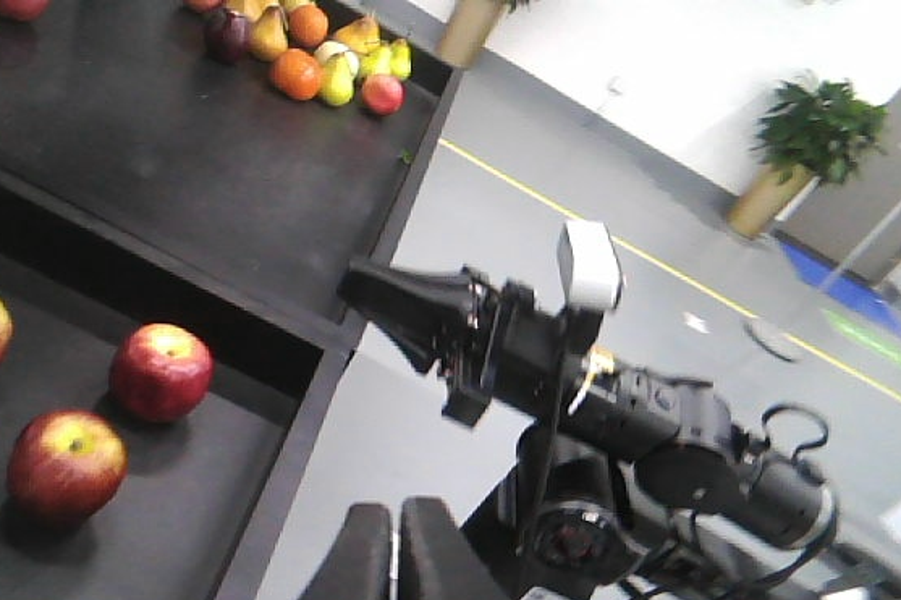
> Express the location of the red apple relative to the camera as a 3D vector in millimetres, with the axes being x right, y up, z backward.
(-177, -8, -647)
